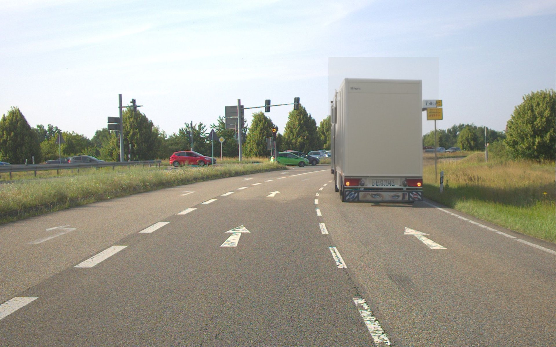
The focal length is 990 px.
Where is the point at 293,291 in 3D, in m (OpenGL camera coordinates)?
(0.20, -1.36, -11.20)

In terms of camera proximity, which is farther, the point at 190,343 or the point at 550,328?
the point at 550,328

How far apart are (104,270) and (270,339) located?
5.40 metres

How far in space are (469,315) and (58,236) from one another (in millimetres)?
10643

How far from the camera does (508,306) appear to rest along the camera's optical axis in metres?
10.1

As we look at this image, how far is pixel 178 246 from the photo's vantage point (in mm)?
16569

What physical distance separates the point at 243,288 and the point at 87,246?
5.80m

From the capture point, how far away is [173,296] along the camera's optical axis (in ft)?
35.5

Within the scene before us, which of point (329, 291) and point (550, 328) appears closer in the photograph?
point (550, 328)

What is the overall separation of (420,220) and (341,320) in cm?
1468

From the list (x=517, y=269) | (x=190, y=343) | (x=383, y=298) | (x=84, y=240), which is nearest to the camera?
(x=190, y=343)

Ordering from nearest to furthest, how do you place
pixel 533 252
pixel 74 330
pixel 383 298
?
pixel 74 330
pixel 383 298
pixel 533 252

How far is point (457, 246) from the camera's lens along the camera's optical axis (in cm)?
1678

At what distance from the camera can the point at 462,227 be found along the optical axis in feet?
70.9

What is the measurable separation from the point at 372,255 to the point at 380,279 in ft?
9.88

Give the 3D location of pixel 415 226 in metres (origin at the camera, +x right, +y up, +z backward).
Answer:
(3.02, -1.22, -21.45)

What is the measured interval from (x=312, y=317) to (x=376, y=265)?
4.51 m

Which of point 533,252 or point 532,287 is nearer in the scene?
point 532,287

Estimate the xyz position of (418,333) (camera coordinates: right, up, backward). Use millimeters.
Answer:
(1221, -1405, -8548)

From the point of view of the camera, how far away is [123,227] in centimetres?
2079

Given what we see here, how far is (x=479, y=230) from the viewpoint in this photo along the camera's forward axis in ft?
67.6

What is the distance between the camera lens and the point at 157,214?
2528cm

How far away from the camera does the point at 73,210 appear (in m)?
26.4
